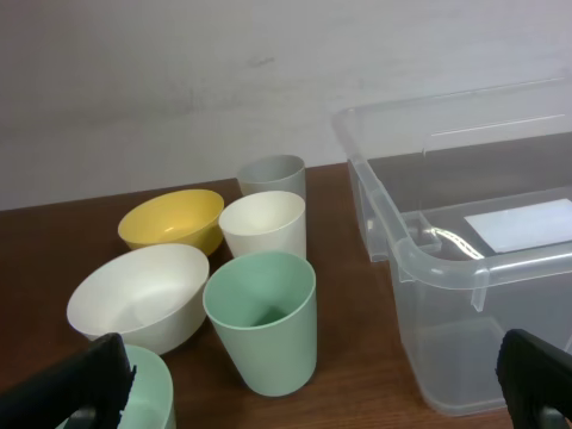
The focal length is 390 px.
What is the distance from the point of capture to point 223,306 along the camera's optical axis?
0.889 feet

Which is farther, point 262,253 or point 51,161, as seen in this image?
point 51,161

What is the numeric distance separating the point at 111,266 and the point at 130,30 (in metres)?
0.333

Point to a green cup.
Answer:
[262, 321]

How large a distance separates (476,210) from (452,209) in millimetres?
26

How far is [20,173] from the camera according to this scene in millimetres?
634

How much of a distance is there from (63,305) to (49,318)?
1.8cm

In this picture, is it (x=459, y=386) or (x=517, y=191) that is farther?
(x=517, y=191)

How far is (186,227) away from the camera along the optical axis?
0.496 meters

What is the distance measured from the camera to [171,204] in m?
0.496

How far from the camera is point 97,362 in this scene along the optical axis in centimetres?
8.5

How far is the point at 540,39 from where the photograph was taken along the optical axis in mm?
515

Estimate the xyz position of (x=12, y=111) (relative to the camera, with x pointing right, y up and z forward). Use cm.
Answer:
(-39.1, 14.8, 58.6)

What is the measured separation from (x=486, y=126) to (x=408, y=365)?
10.61 inches

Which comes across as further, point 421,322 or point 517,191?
point 517,191

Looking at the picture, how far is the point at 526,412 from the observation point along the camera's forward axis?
0.080m

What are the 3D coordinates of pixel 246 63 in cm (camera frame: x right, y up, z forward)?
(-5.4, 21.0, 54.4)

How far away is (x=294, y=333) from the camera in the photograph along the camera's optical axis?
0.772 feet
